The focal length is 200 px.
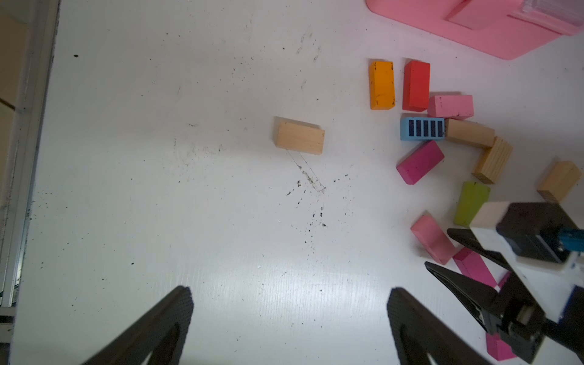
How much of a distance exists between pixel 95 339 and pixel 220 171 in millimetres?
231

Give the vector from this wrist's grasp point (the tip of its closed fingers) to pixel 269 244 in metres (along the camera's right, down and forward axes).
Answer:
(-0.029, 0.025, 0.166)

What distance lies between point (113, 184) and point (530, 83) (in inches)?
23.76

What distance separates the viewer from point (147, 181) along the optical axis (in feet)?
0.81

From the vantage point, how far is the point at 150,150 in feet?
0.81

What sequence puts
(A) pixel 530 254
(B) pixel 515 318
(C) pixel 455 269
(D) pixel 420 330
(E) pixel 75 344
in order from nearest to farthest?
(D) pixel 420 330 → (A) pixel 530 254 → (B) pixel 515 318 → (E) pixel 75 344 → (C) pixel 455 269

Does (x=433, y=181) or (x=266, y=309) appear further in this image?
(x=433, y=181)

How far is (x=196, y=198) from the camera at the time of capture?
252 millimetres

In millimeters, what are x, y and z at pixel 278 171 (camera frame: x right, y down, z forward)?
(-17, -12, 264)

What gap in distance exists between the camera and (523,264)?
151 mm

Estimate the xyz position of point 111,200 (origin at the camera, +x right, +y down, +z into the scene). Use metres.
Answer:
(-0.214, 0.021, 0.242)

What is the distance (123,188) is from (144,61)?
0.15 m

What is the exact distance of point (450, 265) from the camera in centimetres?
29.0

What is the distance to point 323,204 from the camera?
0.27 meters

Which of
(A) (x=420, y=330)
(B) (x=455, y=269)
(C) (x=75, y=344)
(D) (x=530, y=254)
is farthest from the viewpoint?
(B) (x=455, y=269)

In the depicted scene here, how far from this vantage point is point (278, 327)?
0.26 meters

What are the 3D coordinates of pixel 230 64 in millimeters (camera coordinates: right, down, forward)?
(-78, -141, 262)

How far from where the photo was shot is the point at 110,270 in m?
0.24

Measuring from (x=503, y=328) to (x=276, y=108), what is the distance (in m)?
0.31

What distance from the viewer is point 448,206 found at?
0.29 metres

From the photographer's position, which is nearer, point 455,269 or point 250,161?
point 250,161

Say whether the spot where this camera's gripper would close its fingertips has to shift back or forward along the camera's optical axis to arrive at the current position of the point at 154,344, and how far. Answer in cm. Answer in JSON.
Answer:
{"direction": "back", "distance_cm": 2.5}

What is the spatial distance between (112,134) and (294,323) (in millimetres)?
313

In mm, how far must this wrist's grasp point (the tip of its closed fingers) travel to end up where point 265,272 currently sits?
177

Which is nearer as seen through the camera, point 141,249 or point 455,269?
point 141,249

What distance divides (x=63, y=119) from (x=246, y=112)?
21.3 cm

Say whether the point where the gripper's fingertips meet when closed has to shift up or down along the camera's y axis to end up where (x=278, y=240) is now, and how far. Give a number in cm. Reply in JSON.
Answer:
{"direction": "down", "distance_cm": 2.1}
